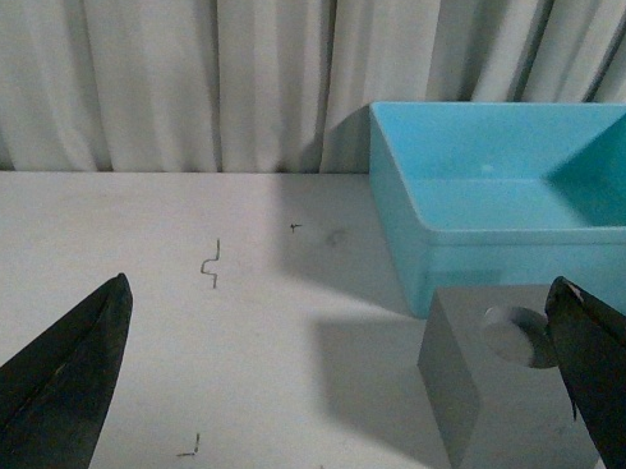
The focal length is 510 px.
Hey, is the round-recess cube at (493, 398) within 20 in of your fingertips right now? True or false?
true
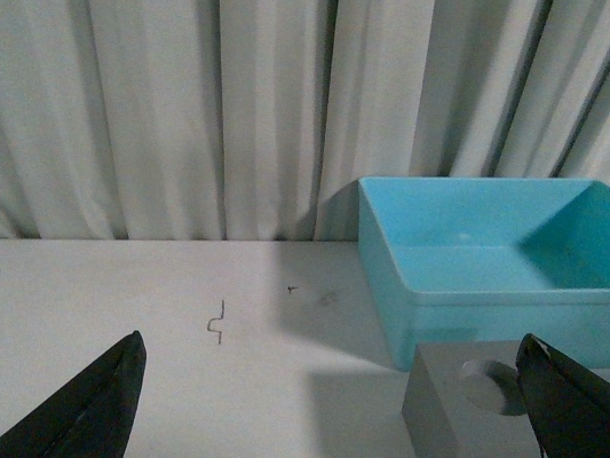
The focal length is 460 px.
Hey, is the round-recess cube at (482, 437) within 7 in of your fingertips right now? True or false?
false
